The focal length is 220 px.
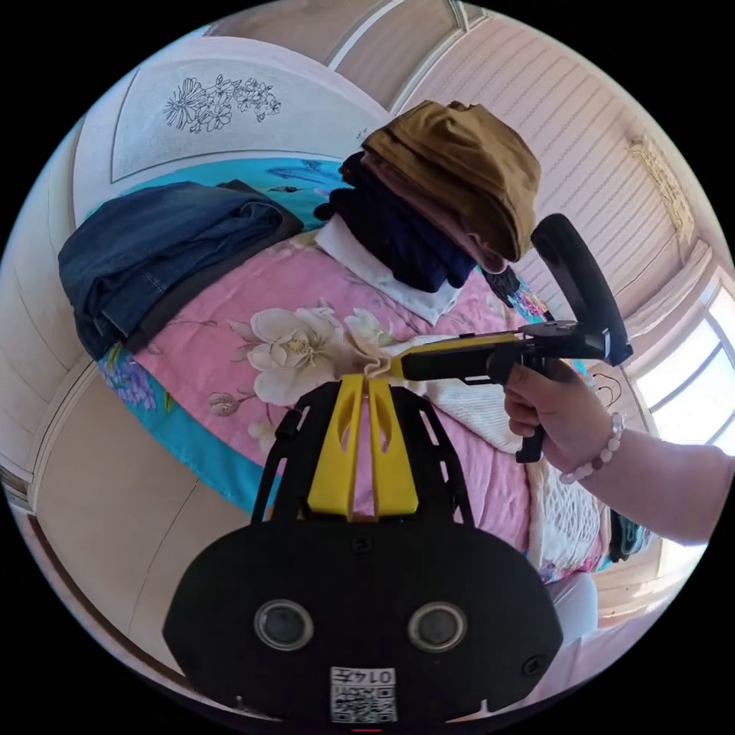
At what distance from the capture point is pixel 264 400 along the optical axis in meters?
0.195

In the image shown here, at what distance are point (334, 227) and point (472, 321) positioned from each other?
0.364 m

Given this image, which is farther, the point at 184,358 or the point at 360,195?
the point at 360,195

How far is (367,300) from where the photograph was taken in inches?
12.34

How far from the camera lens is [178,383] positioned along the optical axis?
167mm

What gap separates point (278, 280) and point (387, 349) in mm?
175

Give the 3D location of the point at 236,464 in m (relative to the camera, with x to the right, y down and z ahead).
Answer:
(-0.141, 0.093, 0.191)

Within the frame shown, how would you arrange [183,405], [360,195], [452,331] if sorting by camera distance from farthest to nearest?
[452,331], [360,195], [183,405]

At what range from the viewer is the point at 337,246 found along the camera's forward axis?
0.316 meters

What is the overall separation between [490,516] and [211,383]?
38.7cm

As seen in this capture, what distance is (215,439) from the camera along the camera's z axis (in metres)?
0.186

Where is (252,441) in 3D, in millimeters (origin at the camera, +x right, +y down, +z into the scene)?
(-114, 63, 184)

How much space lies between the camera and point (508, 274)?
969 millimetres

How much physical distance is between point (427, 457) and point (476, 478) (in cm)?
24.9

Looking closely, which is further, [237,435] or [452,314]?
[452,314]

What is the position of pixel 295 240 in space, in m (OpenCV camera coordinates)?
(-0.135, -0.240, 0.325)

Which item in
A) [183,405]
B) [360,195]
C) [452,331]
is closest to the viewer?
[183,405]

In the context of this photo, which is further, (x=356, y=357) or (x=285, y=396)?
(x=356, y=357)

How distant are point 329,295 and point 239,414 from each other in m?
0.192

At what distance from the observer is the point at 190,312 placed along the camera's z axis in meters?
0.191

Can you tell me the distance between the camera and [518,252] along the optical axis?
0.215 metres

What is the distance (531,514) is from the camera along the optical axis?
0.858ft

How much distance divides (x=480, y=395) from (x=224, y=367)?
14.18 inches
